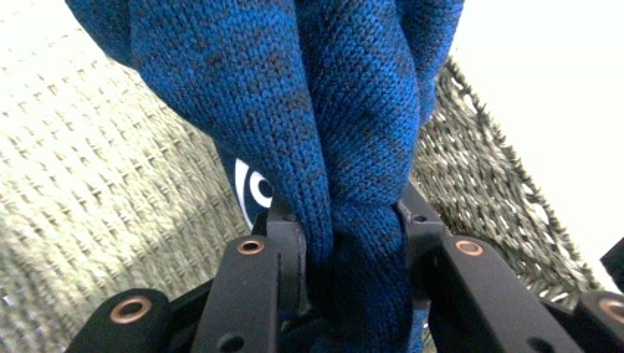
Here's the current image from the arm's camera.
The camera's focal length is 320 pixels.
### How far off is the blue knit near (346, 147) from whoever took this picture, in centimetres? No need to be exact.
The depth is 8 cm.

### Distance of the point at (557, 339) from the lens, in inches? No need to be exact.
Estimated at 2 in.

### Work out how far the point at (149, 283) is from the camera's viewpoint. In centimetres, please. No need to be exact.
About 22 cm.

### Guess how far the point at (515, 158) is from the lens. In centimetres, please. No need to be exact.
Approximately 13 cm.

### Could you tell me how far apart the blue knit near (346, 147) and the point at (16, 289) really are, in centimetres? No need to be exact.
It comes to 23 cm.

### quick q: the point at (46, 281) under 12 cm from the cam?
no

